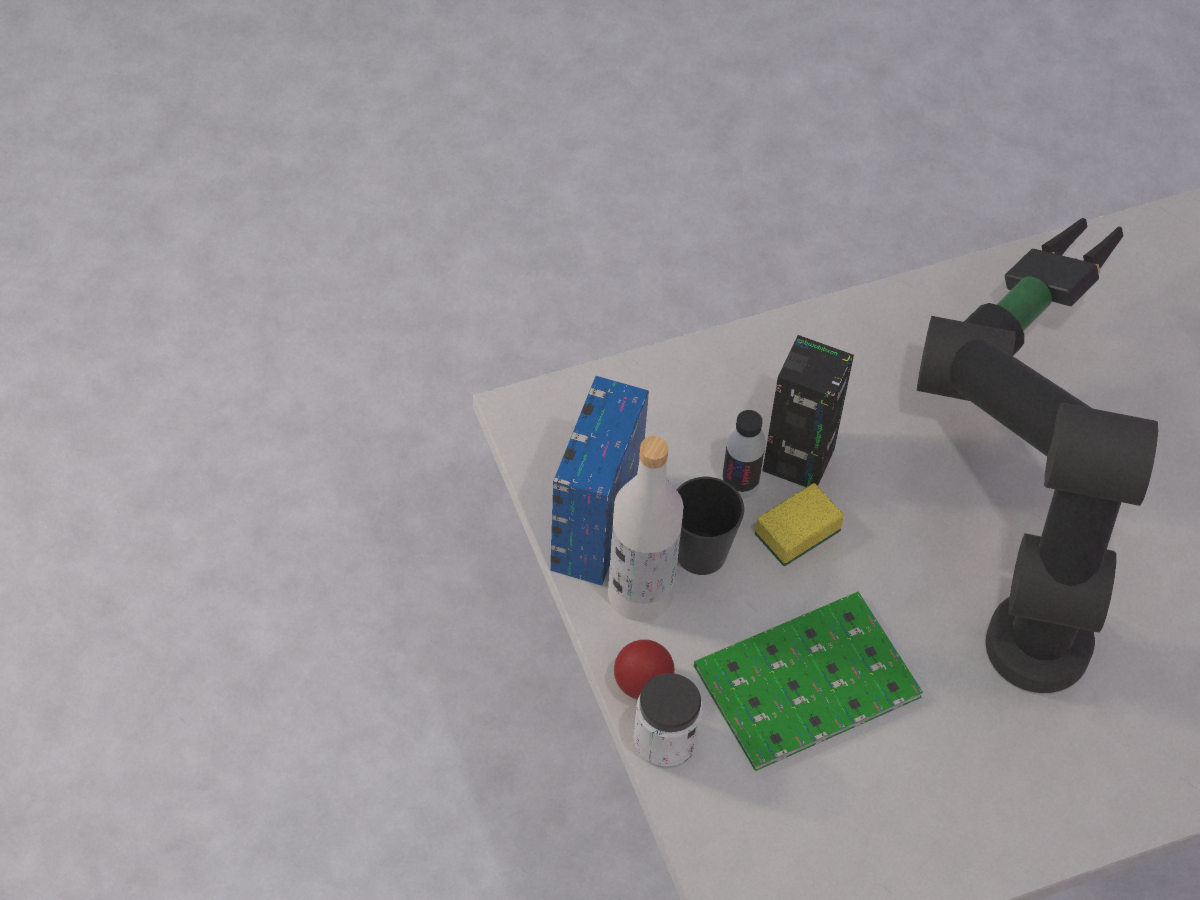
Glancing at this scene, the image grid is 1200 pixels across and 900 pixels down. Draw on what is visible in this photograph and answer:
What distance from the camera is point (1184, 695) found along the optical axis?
273.7 centimetres

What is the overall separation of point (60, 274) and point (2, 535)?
1.594ft

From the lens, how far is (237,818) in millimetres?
3270

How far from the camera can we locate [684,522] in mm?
2806

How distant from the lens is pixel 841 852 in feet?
8.574

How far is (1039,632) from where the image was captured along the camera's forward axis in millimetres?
2674

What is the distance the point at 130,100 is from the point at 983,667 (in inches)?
75.93

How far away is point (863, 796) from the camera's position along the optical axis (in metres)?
2.652

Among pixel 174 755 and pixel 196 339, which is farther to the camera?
pixel 196 339

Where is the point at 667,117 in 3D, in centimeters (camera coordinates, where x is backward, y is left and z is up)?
(-401.0, -11.3, 55.6)

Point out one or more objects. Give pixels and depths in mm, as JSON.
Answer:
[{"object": "book", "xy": [807, 680], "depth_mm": 2717}, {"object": "sponge", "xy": [799, 524], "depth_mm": 2807}]

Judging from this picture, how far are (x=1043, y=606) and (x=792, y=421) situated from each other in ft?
1.222

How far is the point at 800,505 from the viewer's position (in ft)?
9.257

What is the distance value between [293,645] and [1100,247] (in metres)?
1.275

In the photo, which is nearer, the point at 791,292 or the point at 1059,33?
the point at 791,292

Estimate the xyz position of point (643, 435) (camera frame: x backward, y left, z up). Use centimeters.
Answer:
(-277.7, -5.0, 1.7)

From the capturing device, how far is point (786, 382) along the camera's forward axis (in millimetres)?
2730

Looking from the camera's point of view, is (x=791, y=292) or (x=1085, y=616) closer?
(x=1085, y=616)
